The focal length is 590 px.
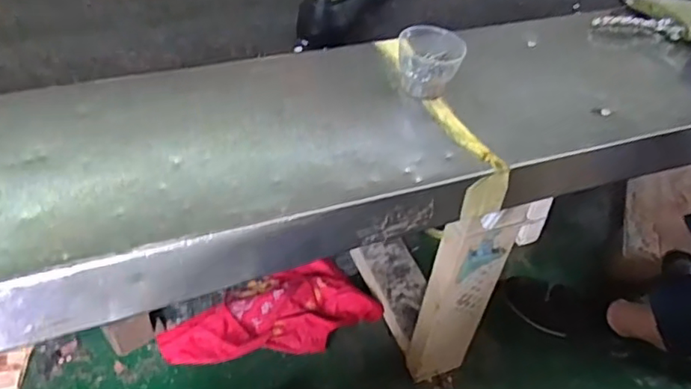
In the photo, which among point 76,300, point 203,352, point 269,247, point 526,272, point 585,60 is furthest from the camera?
point 526,272

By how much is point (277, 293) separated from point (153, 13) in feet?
2.062

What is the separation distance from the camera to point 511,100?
60.7cm

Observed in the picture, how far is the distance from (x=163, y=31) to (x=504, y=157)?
0.438 m

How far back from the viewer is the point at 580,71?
665mm

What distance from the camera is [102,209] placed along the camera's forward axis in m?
0.452

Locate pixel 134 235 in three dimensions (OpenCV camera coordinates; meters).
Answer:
(-0.156, 0.030, 0.439)

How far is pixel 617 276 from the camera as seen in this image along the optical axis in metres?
1.239

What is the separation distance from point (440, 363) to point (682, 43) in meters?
0.646

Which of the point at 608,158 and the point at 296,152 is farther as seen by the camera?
the point at 608,158

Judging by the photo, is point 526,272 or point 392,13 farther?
point 526,272

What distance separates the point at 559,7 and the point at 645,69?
0.164 metres

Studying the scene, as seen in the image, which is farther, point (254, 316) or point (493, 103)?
point (254, 316)

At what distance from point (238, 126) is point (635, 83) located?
1.477 ft

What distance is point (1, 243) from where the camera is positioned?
420 mm

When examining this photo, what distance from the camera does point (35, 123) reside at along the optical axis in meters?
0.507

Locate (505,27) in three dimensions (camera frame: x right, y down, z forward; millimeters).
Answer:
(185, -194, 685)

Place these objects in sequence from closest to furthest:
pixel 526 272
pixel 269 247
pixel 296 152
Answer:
1. pixel 269 247
2. pixel 296 152
3. pixel 526 272

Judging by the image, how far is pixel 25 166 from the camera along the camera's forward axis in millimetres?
473

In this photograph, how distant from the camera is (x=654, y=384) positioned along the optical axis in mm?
1142

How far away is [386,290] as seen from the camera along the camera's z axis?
114.8 cm

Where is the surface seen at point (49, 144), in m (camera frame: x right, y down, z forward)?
(-0.247, -0.042, 0.493)

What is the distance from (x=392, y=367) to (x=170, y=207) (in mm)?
756
